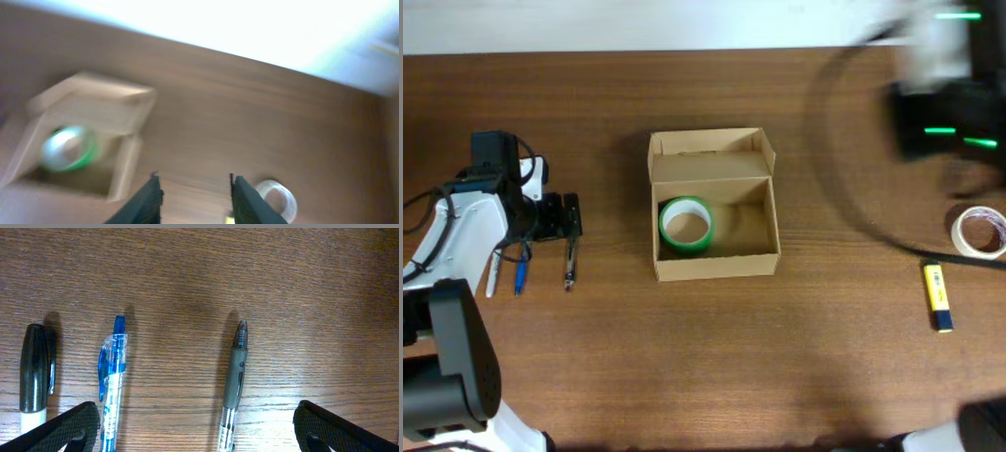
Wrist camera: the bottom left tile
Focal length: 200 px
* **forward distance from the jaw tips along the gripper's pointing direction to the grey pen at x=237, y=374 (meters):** 0.033
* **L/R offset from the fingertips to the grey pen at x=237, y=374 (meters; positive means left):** -0.024
